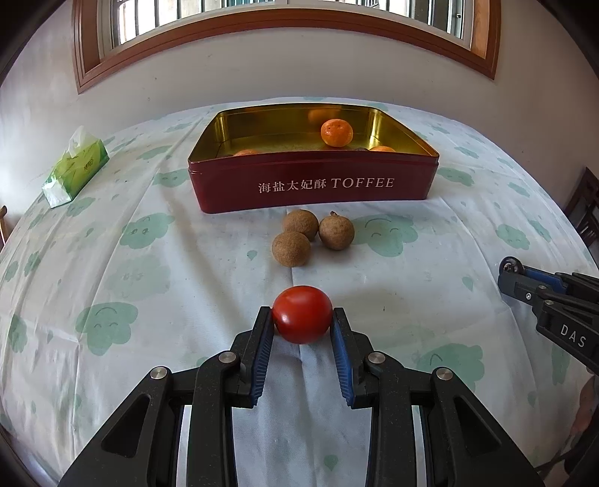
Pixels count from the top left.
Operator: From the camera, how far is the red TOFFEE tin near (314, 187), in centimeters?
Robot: It's 18.9 cm away.
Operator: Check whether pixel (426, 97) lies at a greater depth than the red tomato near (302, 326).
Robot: yep
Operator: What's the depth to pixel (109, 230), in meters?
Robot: Roughly 0.181 m.
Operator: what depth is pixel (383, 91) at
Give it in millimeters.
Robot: Close to 555 mm.
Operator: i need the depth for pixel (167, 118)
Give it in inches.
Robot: The camera is 17.1 in from pixel (167, 118).
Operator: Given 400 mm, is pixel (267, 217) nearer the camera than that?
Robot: yep
